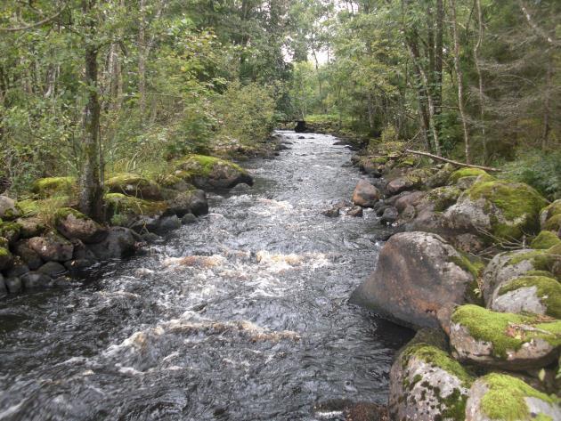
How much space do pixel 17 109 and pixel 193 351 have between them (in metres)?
6.54

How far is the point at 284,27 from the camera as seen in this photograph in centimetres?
3841

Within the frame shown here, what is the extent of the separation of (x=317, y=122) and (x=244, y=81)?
17.5 metres

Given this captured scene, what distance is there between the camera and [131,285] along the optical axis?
8320 millimetres

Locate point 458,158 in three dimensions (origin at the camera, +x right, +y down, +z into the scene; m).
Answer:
(7.63, -2.22, 16.92)

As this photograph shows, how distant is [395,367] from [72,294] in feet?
20.5

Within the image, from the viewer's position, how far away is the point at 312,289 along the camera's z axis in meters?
8.30

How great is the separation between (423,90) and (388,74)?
355 centimetres

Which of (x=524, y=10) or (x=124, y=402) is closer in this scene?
(x=124, y=402)

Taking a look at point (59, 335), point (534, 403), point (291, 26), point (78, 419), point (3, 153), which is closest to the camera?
point (534, 403)

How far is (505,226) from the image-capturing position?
27.8ft

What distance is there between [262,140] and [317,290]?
23848 mm

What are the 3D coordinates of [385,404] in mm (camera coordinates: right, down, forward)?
(1315, 2440, 4949)

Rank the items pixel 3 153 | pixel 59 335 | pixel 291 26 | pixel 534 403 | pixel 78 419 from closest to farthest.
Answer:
pixel 534 403, pixel 78 419, pixel 59 335, pixel 3 153, pixel 291 26

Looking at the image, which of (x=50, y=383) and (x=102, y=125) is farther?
(x=102, y=125)

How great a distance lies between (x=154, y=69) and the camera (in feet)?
34.2

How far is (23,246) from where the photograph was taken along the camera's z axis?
323 inches

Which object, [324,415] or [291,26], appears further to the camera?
[291,26]

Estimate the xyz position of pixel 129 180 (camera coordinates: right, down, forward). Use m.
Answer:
(-4.71, -0.94, 12.28)

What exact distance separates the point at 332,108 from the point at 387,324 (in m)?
44.2

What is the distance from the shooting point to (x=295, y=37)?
4062 cm

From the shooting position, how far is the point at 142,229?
11.1m

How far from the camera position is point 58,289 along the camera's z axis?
26.1 feet
